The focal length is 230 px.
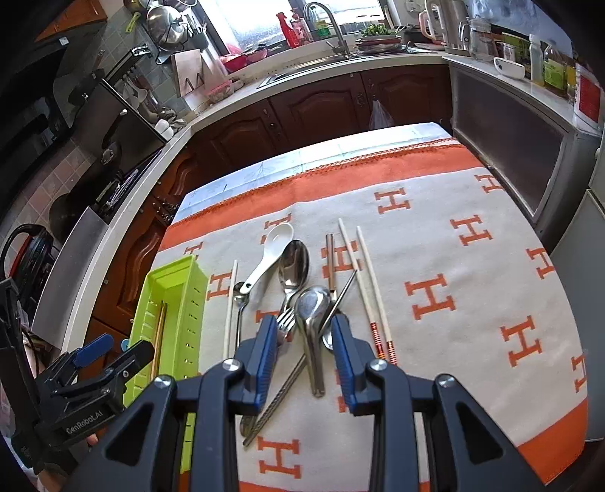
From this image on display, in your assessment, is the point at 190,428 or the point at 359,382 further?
the point at 190,428

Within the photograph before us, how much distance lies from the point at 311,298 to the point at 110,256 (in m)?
0.50

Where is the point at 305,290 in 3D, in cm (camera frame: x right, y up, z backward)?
(0.2, -3.3, -25.5)

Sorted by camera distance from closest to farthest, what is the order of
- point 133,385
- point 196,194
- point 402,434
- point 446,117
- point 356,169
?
point 402,434
point 133,385
point 356,169
point 196,194
point 446,117

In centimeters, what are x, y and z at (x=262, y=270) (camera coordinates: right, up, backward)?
(-5.0, -1.2, -28.0)

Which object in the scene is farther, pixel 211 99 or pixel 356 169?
pixel 211 99

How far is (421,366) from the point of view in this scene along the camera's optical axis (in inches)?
6.94

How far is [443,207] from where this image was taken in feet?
0.86

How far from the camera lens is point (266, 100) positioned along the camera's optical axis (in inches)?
28.20

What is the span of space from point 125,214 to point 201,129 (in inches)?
21.24

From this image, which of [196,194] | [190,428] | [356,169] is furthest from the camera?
[196,194]

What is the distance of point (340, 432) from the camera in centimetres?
16.5

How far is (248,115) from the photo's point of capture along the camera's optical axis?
0.77 metres

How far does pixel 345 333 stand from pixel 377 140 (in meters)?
0.43

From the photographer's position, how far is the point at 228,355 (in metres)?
0.25

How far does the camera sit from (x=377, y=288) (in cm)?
23.4

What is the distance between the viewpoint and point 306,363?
21.5 cm

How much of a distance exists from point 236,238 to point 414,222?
0.27 metres

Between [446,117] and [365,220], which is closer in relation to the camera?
[365,220]

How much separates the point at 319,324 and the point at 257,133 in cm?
87.1

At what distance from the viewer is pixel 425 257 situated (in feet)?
0.78

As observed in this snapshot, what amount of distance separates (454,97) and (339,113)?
0.49 meters

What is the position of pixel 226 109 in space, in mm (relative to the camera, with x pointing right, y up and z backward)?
(-304, 594, -730)
